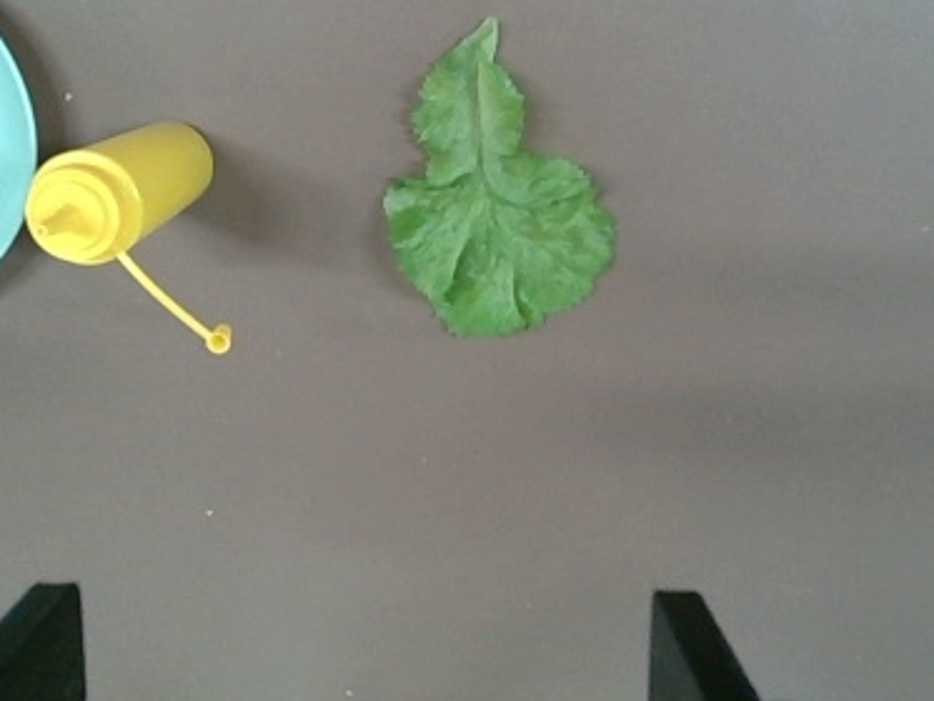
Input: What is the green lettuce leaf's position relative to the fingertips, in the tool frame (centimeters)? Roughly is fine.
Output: 5 to the right, then 3 up, then 37 forward
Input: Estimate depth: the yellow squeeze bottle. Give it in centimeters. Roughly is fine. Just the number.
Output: 38
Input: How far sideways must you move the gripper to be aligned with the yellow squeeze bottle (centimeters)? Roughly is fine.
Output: 12 to the left
